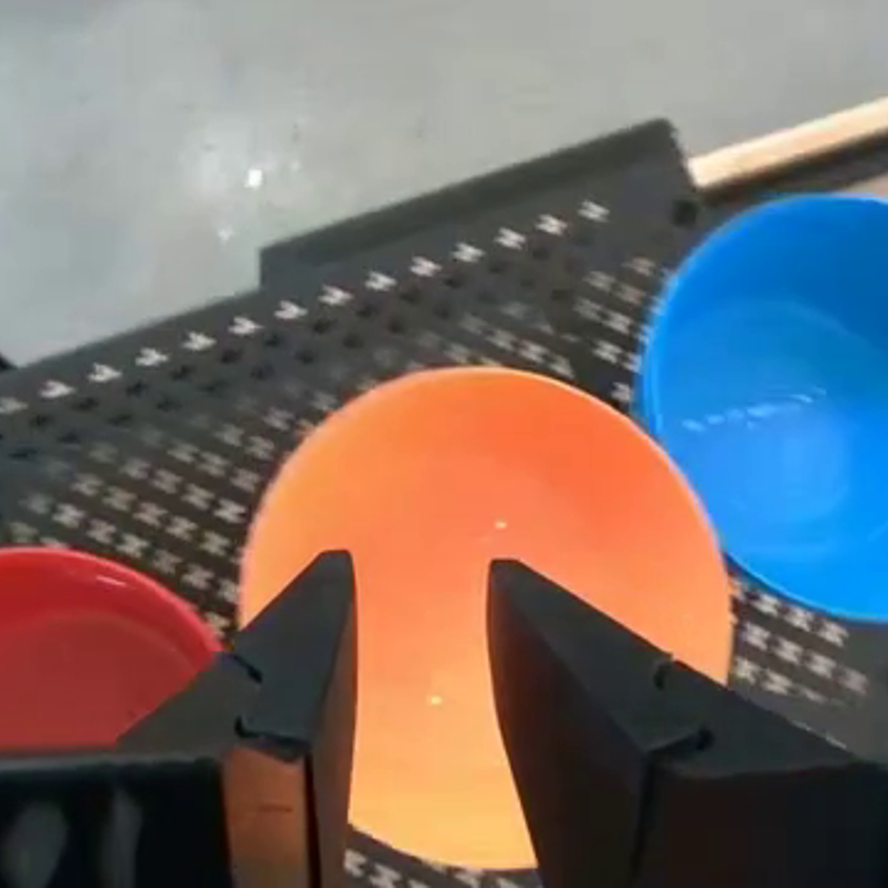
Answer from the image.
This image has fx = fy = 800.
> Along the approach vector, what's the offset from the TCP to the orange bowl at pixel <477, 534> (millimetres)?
97
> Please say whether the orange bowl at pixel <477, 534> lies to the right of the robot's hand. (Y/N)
Y
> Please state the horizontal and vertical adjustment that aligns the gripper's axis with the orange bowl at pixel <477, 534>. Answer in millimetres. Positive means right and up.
21, -38
